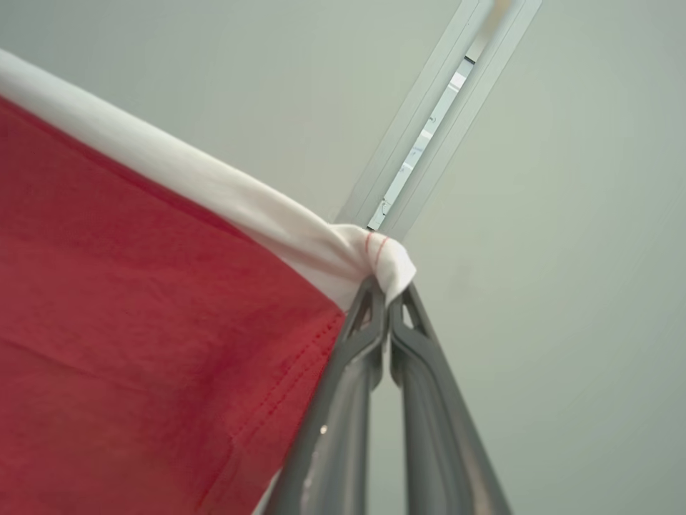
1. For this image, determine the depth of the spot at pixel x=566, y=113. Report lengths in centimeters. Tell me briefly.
42.3 cm from the camera.
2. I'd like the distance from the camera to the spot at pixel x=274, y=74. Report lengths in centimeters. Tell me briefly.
The spot at pixel x=274, y=74 sits about 44.6 cm away.
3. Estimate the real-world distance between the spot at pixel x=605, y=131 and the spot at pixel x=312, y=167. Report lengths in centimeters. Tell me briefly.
About 38.0 cm.
